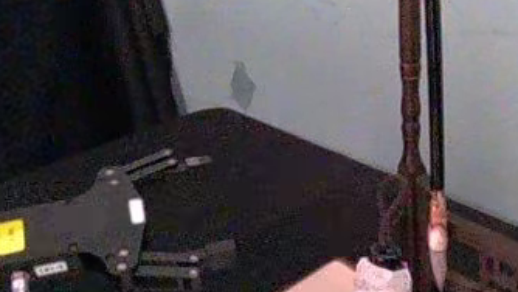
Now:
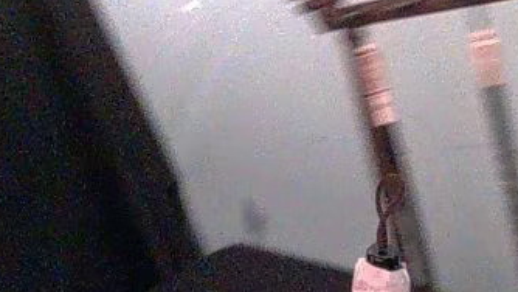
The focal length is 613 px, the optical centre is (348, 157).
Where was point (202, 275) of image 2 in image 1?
[179, 130]
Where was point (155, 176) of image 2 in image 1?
[143, 21]
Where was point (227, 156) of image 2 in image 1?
[224, 9]
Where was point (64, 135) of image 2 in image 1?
out of view
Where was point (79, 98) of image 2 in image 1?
out of view
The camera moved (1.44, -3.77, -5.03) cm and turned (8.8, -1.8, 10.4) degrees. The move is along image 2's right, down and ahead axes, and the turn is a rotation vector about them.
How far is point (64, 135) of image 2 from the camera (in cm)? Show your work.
In image 1: out of view, so can't triangulate
Depth by eye ≈ 97.1 cm
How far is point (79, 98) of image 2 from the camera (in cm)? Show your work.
In image 1: out of view, so can't triangulate
Depth by eye ≈ 98.3 cm
